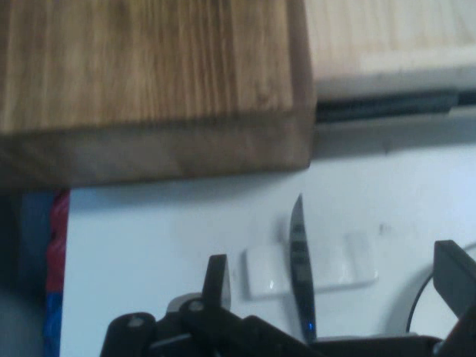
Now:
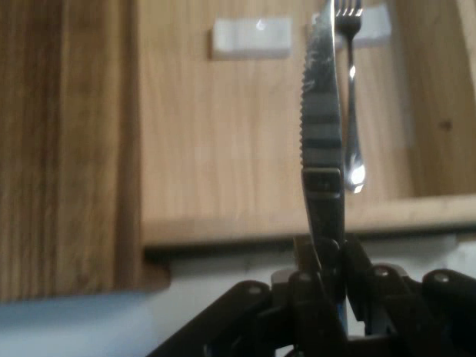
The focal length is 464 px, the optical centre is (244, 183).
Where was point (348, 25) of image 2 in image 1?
out of view
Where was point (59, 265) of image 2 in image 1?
[239, 86]
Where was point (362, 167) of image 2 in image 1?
out of view
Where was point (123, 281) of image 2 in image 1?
[301, 100]
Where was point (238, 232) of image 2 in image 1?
[403, 71]
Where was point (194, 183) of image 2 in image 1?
[330, 65]
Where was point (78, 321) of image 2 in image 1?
[220, 202]
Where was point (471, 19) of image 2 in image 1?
out of view
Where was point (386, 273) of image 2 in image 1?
on the gripper
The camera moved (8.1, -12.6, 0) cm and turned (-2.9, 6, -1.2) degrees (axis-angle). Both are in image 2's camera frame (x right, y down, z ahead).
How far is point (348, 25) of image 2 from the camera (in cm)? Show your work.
In image 1: out of view, so can't triangulate
Depth ≈ 43.0 cm
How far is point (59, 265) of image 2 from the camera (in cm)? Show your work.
In image 1: (239, 86)
Lens distortion: small
With the camera's turn undone = (239, 86) rotated by (2.9, -6, 1.2) degrees = (192, 60)
Shift in y = 60 − 265 = -205 px
Pixels from centre = 60 − 183 = -123 px
Depth = (focal length × move down − pixels from centre × move ahead) ÷ shift = (464 × (-12.6) − (-123) × 0) ÷ (-205) = (-5846.4 − 0) ÷ (-205) = -5846.4 ÷ (-205) = 28.5 cm
